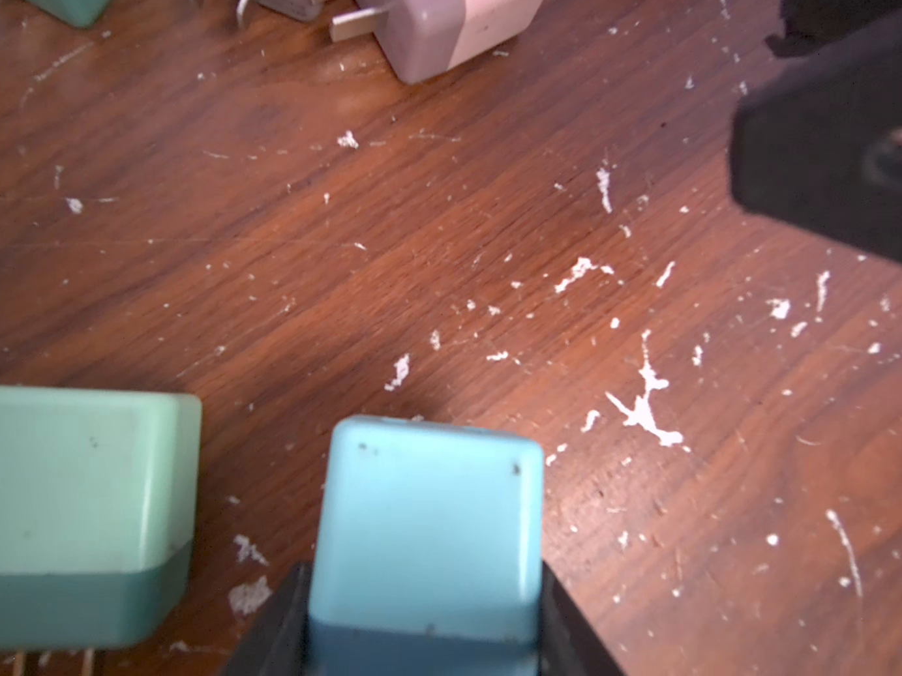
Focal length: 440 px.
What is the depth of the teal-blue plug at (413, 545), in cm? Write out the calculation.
Real size ≈ 3.9 cm
Edge pixels: (317, 545), (541, 545)
Apparent size = 541 − 317 = 224 px
Depth = focal length × real size / apparent size = 440 × 3.9 / 224 = 7.7 cm
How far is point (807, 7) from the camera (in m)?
0.095
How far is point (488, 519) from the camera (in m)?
0.076
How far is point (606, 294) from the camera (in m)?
0.136
